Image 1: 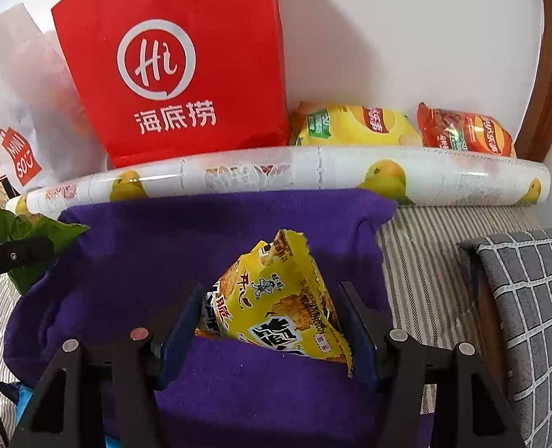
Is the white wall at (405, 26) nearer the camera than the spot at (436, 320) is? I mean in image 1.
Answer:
no
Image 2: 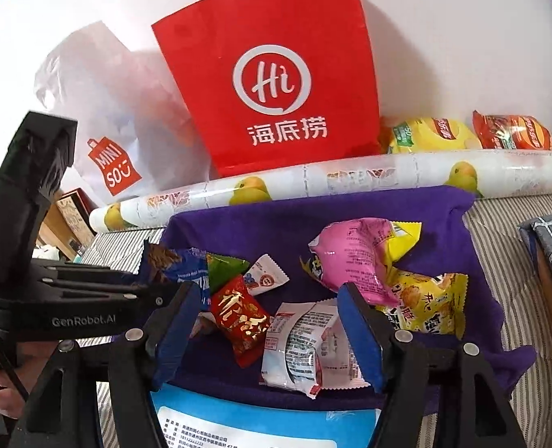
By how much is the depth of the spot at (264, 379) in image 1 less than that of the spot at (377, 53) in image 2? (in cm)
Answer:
13.5 centimetres
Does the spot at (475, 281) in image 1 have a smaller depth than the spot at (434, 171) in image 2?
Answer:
yes
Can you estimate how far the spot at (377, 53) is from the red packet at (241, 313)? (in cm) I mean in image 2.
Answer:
about 37.3 centimetres
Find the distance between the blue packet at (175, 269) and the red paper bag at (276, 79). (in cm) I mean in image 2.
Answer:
about 21.0 centimetres
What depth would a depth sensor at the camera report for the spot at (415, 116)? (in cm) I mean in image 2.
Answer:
about 33.3 centimetres
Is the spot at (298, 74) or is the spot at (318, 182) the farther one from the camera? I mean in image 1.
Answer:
the spot at (298, 74)
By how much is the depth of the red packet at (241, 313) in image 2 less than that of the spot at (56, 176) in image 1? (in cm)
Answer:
4.3 centimetres
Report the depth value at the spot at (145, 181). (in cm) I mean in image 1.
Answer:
about 21.4 centimetres
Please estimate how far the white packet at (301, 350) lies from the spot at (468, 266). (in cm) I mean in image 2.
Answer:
about 15.8 centimetres
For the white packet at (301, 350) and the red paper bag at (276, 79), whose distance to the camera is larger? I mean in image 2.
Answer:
the red paper bag
